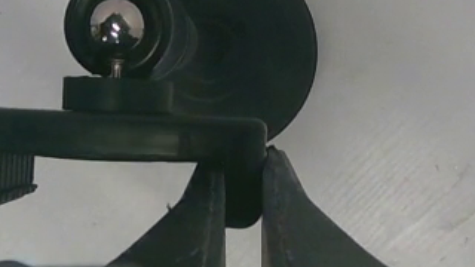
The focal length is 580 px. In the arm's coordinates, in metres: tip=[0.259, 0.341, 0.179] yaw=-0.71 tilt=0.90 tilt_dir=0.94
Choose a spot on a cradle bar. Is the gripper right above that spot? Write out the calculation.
Cradle bar: pixel (101, 138)
Going straight down, the gripper lands at: (282, 132)
Offset right in the picture ~ -0.033 m
Offset up in the picture ~ 0.007 m
Picture right, in the arm's axes = (cos(yaw), sin(yaw)) = (cos(-0.71), sin(-0.71)) = (0.758, -0.652)
Picture up, in the arm's axes = (-sin(yaw), cos(yaw)) = (0.652, 0.758)
Move = offset right * picture right + offset up * picture up = -0.033 * (0.758, -0.652) + 0.007 * (0.652, 0.758) = (-0.020, 0.027) m
Target = tip + move = (0.259, 0.341) + (-0.020, 0.027) = (0.239, 0.368) m
Distance to move = sqrt((-0.020)**2 + 0.027**2) = 0.034 m
Lined up (within 0.02 m)? 0.034 >= 0.02, so no
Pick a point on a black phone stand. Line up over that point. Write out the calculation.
Black phone stand: pixel (247, 36)
Going straight down, the gripper lands at: (282, 132)
Offset right in the picture ~ -0.018 m
Offset up in the picture ~ 0.052 m
Picture right, in the arm's axes = (cos(yaw), sin(yaw)) = (cos(-0.71), sin(-0.71)) = (0.758, -0.652)
Picture up, in the arm's axes = (-sin(yaw), cos(yaw)) = (0.652, 0.758)
Move = offset right * picture right + offset up * picture up = -0.018 * (0.758, -0.652) + 0.052 * (0.652, 0.758) = (0.020, 0.051) m
Target = tip + move = (0.259, 0.341) + (0.020, 0.051) = (0.279, 0.392) m
Distance to move = sqrt(0.020**2 + 0.051**2) = 0.055 m
Lined up already (within 0.02 m)? 0.055 >= 0.02, so no
